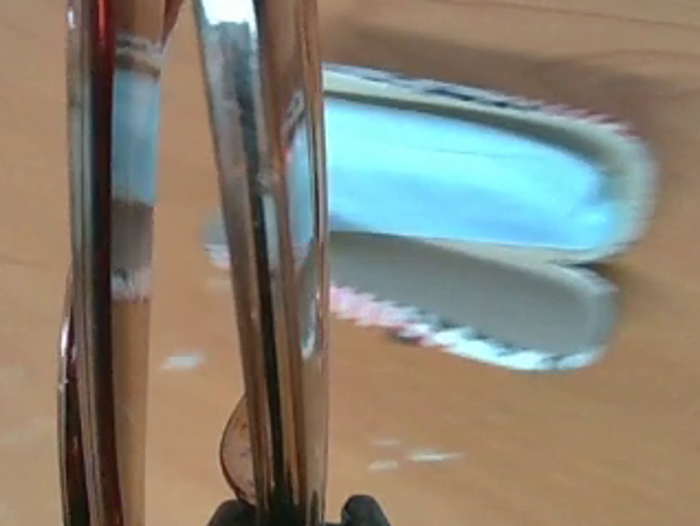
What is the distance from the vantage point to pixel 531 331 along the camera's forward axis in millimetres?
307

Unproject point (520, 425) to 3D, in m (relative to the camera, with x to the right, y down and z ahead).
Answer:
(0.066, 0.063, 0.342)

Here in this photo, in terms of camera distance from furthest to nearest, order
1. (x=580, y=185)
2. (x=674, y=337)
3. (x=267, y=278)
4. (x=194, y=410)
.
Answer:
(x=194, y=410), (x=674, y=337), (x=580, y=185), (x=267, y=278)

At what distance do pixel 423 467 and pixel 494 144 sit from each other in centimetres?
13.0

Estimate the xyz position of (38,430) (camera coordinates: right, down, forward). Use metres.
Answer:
(-0.145, 0.078, 0.393)

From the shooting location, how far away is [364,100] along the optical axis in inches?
13.77

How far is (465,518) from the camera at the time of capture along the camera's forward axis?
1.116 ft

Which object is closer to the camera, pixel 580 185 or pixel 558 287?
pixel 580 185

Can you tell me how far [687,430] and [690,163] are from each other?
10.3cm

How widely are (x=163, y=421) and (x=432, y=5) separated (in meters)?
0.221

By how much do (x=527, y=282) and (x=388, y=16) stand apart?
141 millimetres

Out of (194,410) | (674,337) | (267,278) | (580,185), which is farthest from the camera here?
(194,410)

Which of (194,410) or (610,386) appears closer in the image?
(610,386)

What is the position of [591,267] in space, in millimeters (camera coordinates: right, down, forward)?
(94, 2, 346)

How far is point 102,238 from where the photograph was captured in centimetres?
8.4

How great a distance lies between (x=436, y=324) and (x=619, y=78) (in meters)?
0.137

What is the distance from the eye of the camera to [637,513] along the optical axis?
0.326m

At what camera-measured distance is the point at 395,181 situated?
0.356m

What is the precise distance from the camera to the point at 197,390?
1.240 feet

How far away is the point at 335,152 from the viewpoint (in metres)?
0.360

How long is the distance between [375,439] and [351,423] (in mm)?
12

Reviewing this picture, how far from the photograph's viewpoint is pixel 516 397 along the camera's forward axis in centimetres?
34.5

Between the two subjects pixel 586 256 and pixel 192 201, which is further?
pixel 192 201
